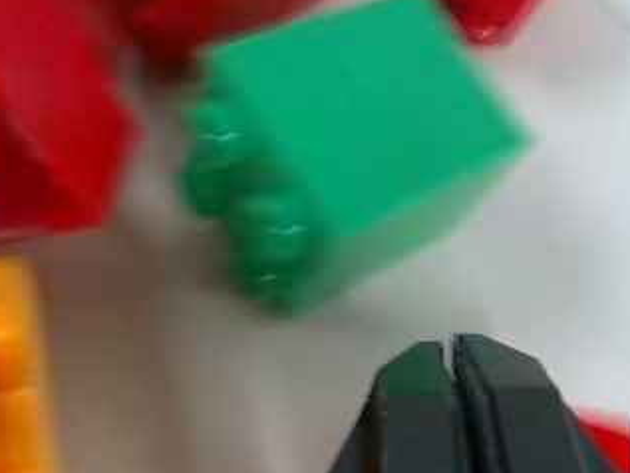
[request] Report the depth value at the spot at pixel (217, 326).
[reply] Approx. 12 cm
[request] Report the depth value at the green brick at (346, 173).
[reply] Approx. 10 cm
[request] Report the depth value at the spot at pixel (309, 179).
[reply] Approx. 10 cm
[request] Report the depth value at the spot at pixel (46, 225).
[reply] Approx. 10 cm
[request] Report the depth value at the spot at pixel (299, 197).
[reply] Approx. 11 cm
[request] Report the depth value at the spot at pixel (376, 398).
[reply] Approx. 7 cm
